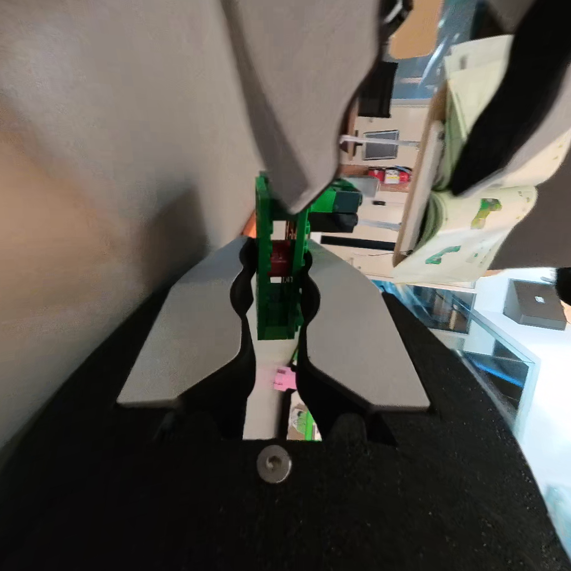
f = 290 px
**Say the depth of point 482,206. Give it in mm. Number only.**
427

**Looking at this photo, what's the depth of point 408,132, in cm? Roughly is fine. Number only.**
344

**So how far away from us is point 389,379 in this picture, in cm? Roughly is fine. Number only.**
7

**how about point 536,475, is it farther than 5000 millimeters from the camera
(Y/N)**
N

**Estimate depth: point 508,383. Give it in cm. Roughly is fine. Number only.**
376

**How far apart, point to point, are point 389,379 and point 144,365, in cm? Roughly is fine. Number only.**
6

